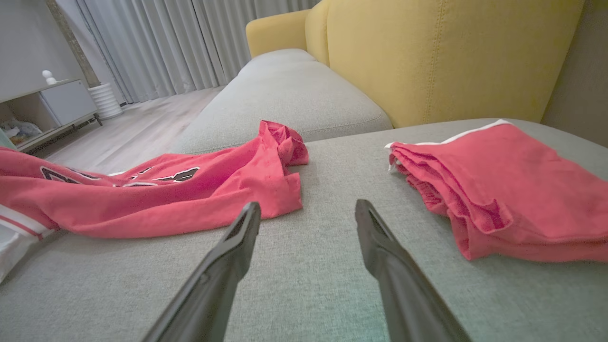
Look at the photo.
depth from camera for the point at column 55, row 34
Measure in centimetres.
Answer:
228.1 cm
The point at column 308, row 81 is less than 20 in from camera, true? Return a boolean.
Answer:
false
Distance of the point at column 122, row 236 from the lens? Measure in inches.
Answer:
8.6 in
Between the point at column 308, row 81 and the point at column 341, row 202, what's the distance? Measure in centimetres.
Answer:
68.7 cm
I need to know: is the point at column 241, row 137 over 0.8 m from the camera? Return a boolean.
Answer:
false
